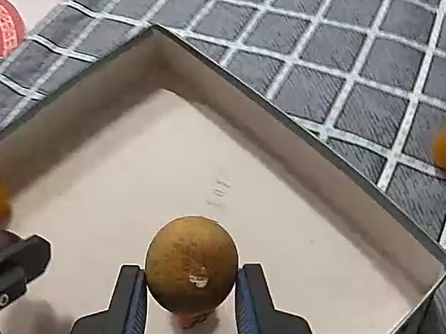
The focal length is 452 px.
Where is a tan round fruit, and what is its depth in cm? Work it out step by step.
Location: (193, 264)
Edge pixels: (155, 301), (227, 230)
Span in pixels = √((227 - 155)² + (301 - 230)²) = 101 px
True span ≈ 2.6 cm
Distance from the camera = focal length · true span / span in pixels = 452 · 2.6 / 101 = 11.6 cm
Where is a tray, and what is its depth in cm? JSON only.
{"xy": [291, 132], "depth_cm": 19.9}
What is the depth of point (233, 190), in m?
0.221
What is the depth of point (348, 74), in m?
0.247
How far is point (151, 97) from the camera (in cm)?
26.8
